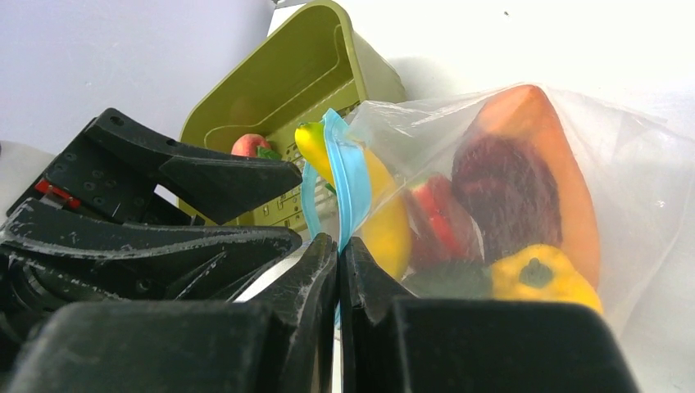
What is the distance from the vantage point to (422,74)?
507mm

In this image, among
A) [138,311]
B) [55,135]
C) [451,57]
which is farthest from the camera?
[55,135]

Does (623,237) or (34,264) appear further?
(623,237)

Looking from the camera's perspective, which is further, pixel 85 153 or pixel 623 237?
pixel 623 237

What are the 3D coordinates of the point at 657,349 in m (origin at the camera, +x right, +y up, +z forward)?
(0.276, -0.136, 0.309)

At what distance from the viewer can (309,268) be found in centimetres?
10.2

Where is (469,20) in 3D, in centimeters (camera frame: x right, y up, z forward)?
(16.9, 23.6, 47.5)

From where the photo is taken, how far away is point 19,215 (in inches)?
5.60

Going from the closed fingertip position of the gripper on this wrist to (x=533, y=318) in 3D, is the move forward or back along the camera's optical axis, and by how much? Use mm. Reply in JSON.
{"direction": "back", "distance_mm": 116}

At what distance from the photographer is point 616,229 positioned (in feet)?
1.073

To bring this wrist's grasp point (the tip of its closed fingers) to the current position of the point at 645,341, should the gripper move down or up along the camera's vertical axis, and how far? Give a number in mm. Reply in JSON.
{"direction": "down", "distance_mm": 114}

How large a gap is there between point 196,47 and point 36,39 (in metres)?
0.241

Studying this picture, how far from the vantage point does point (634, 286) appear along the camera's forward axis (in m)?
0.318

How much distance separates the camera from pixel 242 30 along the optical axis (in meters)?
0.739

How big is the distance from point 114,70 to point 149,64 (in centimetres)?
5.9

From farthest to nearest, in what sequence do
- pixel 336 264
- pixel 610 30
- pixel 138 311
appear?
pixel 610 30, pixel 336 264, pixel 138 311

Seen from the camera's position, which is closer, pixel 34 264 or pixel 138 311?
pixel 138 311

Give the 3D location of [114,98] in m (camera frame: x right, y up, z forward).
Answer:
(-0.409, 0.171, 0.621)

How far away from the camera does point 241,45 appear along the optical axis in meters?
0.744

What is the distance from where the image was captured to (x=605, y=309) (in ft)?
1.065

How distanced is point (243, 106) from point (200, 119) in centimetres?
7.9

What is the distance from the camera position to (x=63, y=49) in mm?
557

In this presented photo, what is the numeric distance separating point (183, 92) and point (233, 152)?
7.44 inches

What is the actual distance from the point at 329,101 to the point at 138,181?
41.8 cm

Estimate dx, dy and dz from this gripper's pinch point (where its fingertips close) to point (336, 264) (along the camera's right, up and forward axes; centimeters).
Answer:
(0.0, -0.5, -3.3)

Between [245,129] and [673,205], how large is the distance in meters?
0.591

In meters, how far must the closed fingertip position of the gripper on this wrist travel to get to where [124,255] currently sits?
0.095
